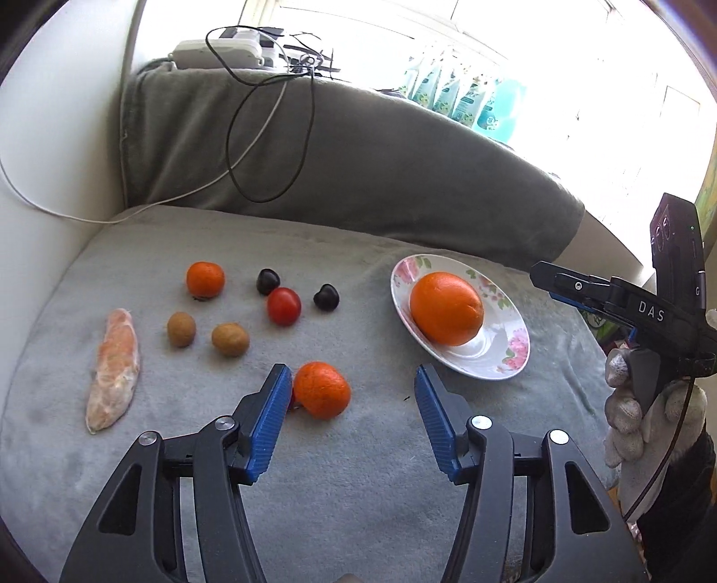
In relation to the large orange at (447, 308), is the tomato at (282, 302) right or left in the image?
left
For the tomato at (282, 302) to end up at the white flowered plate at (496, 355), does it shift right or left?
right
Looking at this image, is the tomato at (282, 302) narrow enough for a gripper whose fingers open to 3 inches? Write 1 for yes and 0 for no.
1
